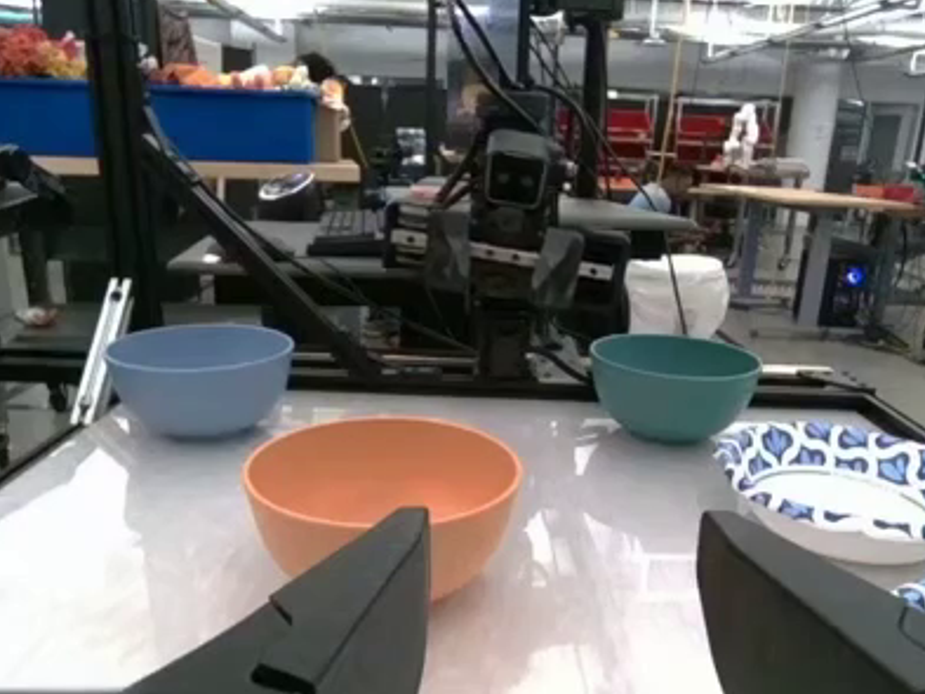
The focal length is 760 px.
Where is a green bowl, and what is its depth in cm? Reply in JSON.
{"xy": [676, 382], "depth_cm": 63.3}
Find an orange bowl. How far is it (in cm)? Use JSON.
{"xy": [363, 466], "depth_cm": 51.4}
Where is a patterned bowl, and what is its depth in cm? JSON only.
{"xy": [869, 495], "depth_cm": 55.8}
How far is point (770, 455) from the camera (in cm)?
58.7
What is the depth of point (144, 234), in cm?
73.0
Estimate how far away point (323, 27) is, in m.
4.234
